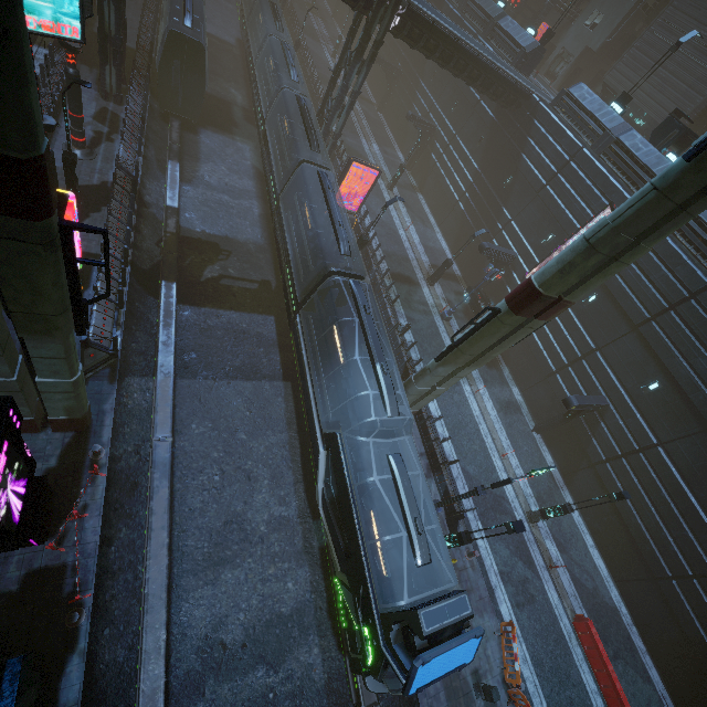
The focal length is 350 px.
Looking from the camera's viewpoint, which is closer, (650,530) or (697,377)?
(697,377)

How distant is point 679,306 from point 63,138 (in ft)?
110

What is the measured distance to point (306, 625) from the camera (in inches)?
517

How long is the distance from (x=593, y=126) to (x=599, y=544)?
2630 centimetres

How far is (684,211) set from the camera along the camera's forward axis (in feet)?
30.2

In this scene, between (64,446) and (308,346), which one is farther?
(308,346)

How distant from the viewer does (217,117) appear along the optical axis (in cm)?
2845

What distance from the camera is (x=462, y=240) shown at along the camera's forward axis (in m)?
31.9

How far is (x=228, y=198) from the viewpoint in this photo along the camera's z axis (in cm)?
2386

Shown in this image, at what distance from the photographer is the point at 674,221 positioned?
373 inches

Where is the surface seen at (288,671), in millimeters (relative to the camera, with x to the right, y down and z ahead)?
(-2229, 10957, 12195)

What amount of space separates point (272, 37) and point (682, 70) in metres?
32.3

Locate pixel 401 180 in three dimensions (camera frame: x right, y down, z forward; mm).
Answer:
(4953, -17820, 36438)

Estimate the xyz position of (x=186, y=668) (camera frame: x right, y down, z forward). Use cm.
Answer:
(-523, 986, 1105)

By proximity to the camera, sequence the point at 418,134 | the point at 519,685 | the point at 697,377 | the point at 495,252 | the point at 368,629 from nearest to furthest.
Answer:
the point at 368,629 → the point at 519,685 → the point at 697,377 → the point at 495,252 → the point at 418,134

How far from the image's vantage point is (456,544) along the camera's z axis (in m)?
14.7

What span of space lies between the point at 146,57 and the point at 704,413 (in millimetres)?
41182

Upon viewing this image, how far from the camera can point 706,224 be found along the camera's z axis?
18156 mm

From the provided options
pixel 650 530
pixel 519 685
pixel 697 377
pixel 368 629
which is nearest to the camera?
pixel 368 629

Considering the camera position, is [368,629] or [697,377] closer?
[368,629]

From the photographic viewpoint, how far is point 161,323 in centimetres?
1602

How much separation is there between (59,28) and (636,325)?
90.3 ft

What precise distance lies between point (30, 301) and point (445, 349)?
12186mm
